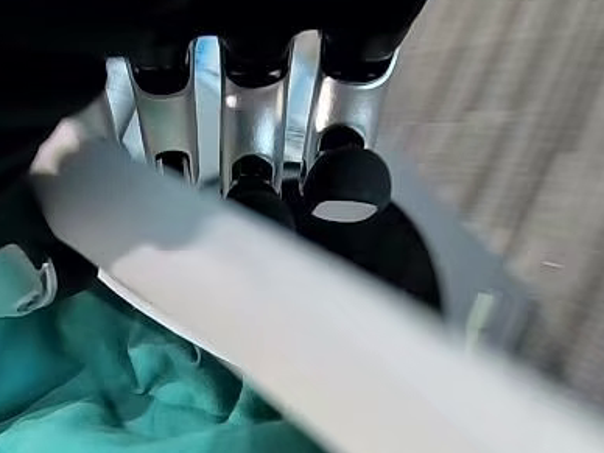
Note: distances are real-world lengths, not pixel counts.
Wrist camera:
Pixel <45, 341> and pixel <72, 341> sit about 0.9 centimeters from each other.
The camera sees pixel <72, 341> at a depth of 14.7 centimeters.
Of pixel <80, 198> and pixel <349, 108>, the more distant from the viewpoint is pixel <349, 108>.
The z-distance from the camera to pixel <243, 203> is 11.7 centimeters.
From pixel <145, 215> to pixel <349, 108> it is 5.6 centimeters.
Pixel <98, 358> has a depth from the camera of 14.8 centimeters.
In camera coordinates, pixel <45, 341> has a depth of 14.5 centimeters.
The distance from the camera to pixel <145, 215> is 8.8 centimeters.
